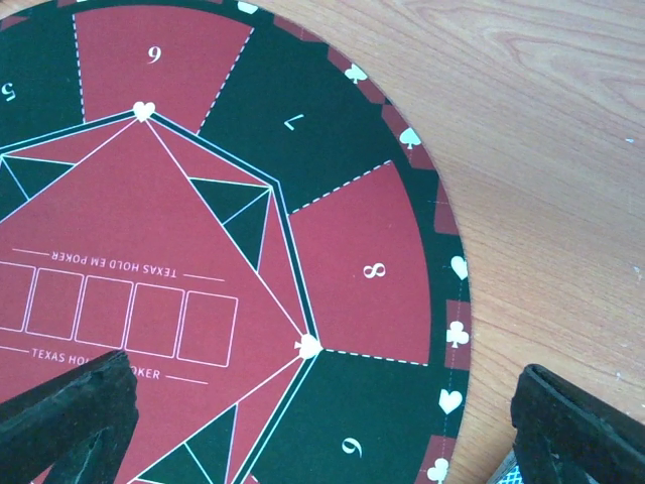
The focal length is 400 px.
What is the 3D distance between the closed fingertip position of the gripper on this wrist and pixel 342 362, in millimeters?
163

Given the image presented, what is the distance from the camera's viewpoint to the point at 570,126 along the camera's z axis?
10.17 inches

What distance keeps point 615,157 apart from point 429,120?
4.79 inches

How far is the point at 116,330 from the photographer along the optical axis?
26.7 cm

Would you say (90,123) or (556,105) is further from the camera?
(90,123)

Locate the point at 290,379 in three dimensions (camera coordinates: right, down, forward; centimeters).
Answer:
(-2.0, 9.0, 25.3)

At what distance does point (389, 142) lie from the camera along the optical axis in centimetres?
26.5

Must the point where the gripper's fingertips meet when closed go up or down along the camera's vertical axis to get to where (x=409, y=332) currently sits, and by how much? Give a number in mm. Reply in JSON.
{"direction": "down", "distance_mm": 26}

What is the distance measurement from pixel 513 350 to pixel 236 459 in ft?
0.620

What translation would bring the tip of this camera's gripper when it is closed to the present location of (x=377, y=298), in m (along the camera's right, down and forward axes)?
(0.034, 0.005, 0.159)

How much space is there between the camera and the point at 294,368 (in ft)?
0.833

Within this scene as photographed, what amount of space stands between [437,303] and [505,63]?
170 mm

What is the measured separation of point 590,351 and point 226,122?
11.05 inches

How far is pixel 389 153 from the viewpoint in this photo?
0.868 ft

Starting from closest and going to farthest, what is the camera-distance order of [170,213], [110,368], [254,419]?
[110,368], [254,419], [170,213]

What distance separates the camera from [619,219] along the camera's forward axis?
24.9 cm

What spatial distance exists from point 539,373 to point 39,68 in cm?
37.0

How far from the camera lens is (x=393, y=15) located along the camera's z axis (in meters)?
0.278

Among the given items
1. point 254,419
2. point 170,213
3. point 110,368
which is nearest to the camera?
point 110,368

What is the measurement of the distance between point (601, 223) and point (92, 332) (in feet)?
1.131

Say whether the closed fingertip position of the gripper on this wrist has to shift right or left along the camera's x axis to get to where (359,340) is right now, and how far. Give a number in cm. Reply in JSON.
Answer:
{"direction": "right", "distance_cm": 2.2}

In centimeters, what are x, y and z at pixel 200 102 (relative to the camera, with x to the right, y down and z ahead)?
(-8.7, -9.8, 28.0)

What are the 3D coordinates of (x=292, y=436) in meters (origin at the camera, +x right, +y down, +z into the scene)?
(-0.019, 0.124, 0.249)

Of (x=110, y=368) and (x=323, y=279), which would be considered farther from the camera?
(x=323, y=279)

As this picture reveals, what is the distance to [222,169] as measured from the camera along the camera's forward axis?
0.273 meters

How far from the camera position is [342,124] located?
26.9 cm
